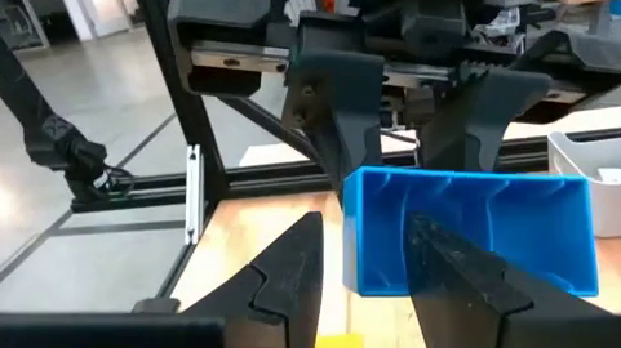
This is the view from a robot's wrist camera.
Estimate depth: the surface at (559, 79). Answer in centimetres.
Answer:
17.2 centimetres
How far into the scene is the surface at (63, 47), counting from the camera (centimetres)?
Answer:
539.7 centimetres
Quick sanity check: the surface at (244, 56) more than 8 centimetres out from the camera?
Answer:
yes
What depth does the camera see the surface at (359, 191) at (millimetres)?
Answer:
110 millimetres
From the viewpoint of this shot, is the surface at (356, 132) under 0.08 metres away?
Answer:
no
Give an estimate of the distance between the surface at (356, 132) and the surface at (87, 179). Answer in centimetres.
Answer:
70.6 centimetres
